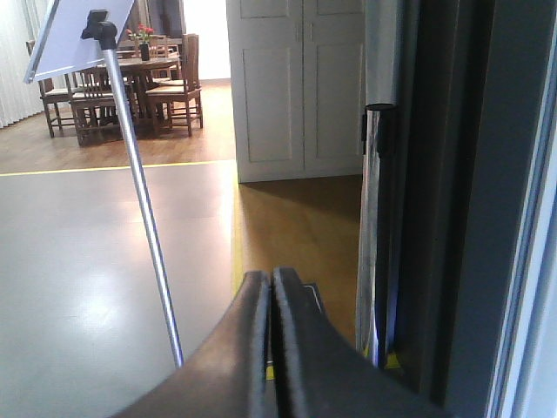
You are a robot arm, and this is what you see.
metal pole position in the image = (147, 219)
